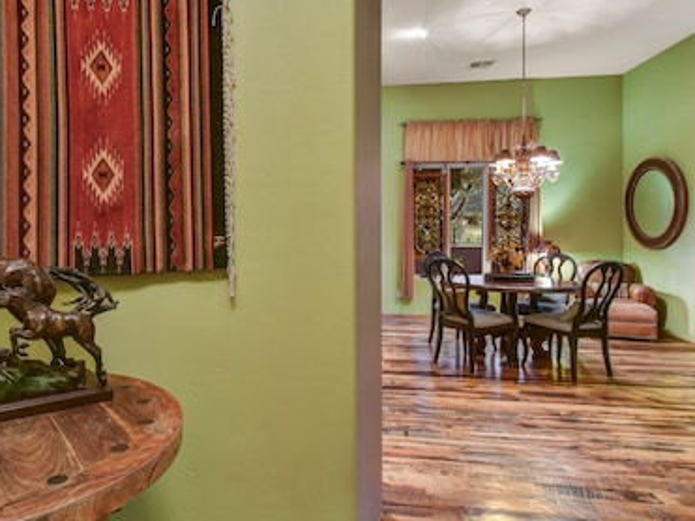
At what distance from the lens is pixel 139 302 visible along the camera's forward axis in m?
1.44

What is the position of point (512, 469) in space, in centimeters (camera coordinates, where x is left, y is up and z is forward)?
(-75, -99, 248)

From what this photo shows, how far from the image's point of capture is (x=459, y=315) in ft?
13.7

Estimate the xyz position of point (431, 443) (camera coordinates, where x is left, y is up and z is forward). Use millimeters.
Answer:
(-416, -984, 2711)

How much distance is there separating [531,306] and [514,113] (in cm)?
298

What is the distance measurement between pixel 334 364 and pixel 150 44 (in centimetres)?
119

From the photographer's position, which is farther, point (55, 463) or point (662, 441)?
point (662, 441)

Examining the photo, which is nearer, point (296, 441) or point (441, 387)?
point (296, 441)

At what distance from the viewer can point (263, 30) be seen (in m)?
1.43

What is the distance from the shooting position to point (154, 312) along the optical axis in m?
1.45

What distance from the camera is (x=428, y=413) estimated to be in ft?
10.4

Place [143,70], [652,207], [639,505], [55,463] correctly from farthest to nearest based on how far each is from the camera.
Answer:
[652,207] → [639,505] → [143,70] → [55,463]

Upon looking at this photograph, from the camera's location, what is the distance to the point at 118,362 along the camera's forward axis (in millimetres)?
1419

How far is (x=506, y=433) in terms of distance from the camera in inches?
115

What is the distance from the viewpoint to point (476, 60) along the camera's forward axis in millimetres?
5517

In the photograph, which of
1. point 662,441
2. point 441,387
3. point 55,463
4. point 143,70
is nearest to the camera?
point 55,463

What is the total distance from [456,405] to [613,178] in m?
4.60

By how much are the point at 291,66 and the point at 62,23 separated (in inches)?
28.6

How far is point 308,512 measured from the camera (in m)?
1.56

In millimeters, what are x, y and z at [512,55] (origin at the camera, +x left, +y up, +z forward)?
(-1752, 2305, 5415)

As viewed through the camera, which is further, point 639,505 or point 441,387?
point 441,387

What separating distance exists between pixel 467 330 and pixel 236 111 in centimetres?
313

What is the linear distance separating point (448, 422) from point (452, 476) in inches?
27.1
